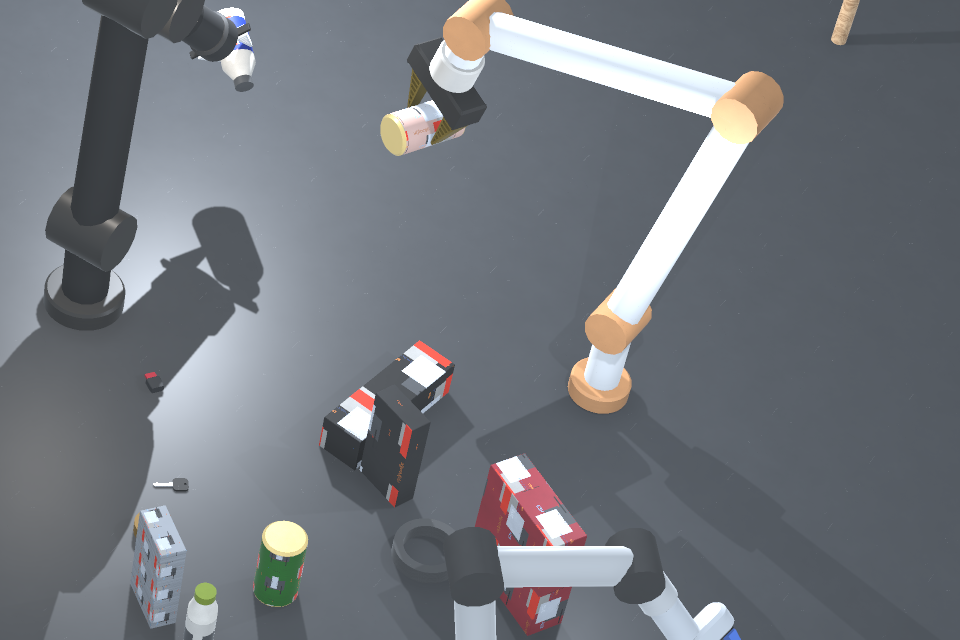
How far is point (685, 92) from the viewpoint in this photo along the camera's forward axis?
4.163 meters

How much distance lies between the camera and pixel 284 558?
4.151 m

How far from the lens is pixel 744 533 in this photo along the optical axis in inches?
176.68

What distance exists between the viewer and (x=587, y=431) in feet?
15.034

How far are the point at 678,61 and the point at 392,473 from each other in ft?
4.027

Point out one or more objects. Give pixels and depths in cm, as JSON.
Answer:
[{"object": "key", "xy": [175, 484], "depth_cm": 435.9}]

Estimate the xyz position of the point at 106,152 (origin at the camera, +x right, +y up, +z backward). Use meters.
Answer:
(-0.552, 0.247, -4.337)

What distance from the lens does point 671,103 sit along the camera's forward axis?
4188 mm

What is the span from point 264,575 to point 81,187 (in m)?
0.664

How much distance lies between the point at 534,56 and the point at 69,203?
75.2 centimetres

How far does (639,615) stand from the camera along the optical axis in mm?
4338

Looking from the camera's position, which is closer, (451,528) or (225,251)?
(451,528)

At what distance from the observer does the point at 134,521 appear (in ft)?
14.026

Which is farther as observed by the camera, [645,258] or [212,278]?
[212,278]

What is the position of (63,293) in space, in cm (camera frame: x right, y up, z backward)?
(-64.6, 4.1, -455.1)

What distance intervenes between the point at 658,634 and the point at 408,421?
484mm

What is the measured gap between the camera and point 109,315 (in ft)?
14.913

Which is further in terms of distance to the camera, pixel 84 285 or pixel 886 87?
pixel 886 87
